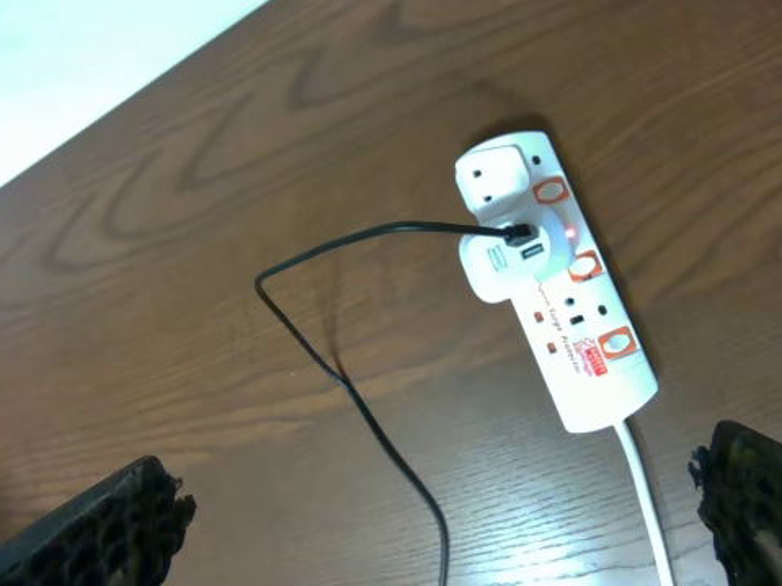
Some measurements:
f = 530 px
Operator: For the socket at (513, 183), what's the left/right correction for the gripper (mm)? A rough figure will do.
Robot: 61 right
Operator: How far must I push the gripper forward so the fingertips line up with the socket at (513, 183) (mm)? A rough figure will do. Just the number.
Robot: 282
